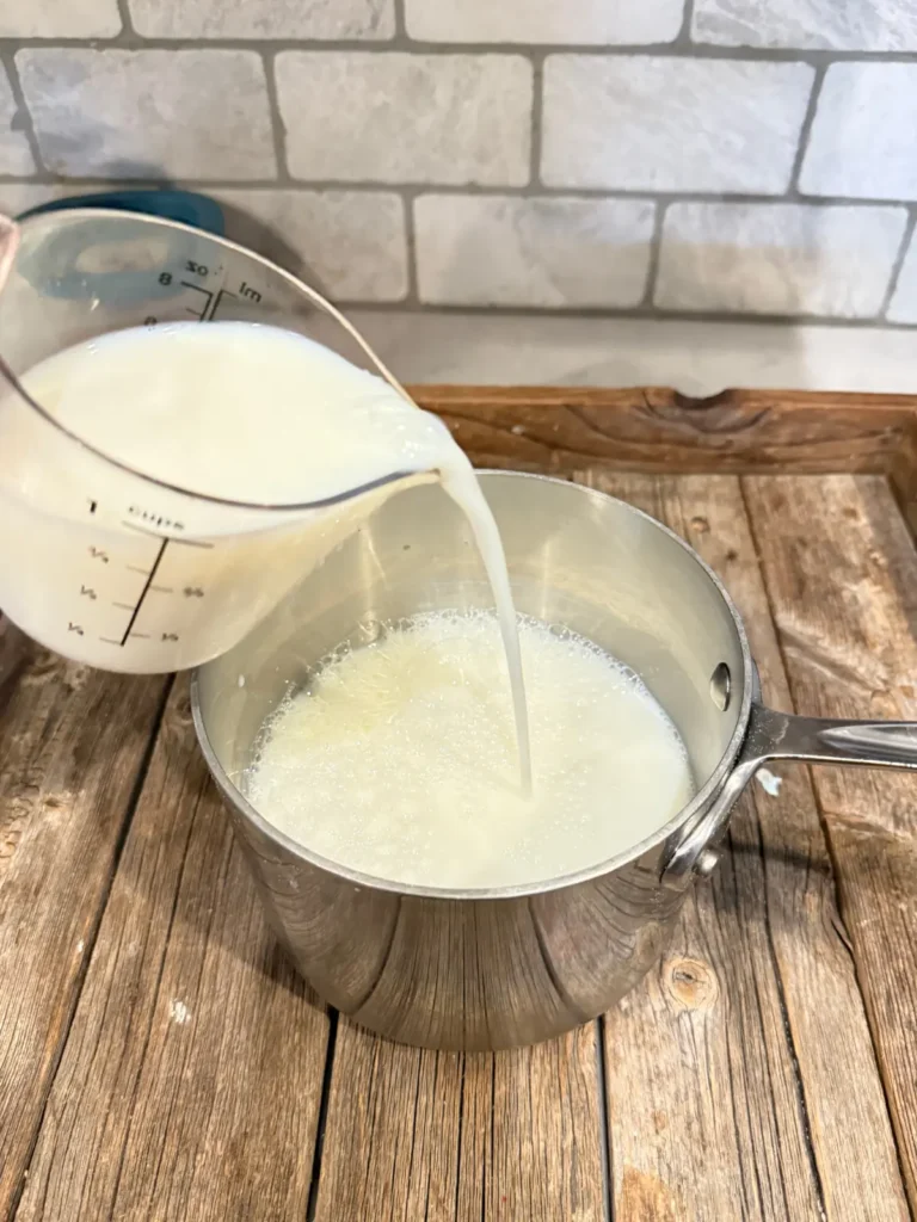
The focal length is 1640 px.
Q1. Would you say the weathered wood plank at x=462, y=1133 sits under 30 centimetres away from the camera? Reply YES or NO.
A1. NO

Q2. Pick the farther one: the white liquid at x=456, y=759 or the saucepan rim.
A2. the white liquid

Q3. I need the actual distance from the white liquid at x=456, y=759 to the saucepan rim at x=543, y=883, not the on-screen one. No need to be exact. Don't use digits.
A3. twelve centimetres

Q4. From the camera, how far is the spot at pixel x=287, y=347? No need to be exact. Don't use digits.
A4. fifty centimetres

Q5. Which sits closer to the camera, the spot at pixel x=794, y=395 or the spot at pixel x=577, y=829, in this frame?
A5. the spot at pixel x=577, y=829

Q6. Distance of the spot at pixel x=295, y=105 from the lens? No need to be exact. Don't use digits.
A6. sixty-four centimetres

